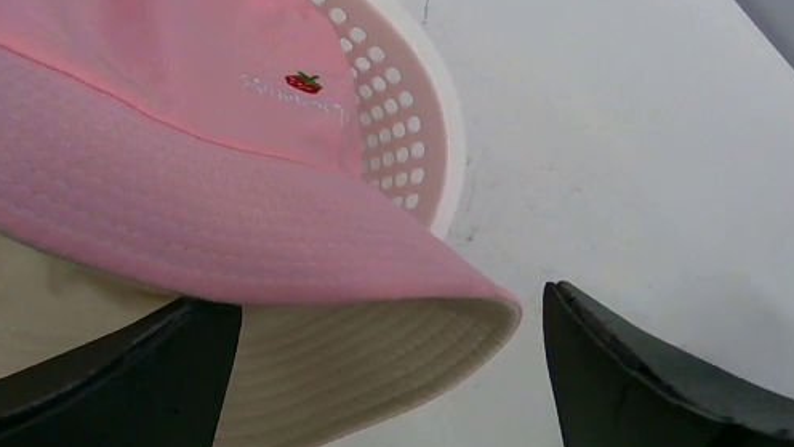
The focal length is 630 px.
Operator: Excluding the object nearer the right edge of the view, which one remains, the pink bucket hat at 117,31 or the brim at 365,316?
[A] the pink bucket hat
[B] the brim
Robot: A
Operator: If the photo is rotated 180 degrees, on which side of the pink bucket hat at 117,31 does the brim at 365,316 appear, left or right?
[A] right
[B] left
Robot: B
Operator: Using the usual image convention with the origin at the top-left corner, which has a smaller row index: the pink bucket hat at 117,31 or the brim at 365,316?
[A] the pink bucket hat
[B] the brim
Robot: A
